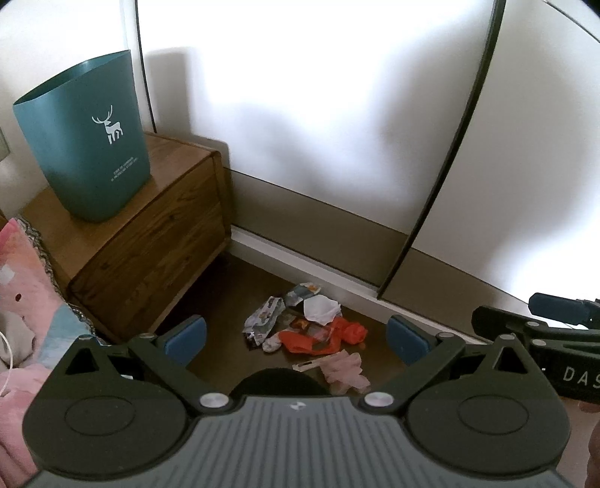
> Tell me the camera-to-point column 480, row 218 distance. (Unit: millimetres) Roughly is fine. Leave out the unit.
567
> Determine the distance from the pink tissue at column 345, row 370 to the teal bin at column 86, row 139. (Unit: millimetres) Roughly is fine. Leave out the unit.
990
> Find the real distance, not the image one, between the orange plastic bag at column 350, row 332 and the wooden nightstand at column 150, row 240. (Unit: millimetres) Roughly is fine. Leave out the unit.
736
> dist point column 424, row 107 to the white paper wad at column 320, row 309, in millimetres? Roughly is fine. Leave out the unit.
765
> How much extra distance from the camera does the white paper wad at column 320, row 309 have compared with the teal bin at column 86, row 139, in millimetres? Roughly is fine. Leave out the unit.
617
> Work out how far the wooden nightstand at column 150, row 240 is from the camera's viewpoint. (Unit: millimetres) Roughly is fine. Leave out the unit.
670
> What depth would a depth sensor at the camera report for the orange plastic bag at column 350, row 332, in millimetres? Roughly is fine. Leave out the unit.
982
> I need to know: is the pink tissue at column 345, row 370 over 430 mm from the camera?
Yes
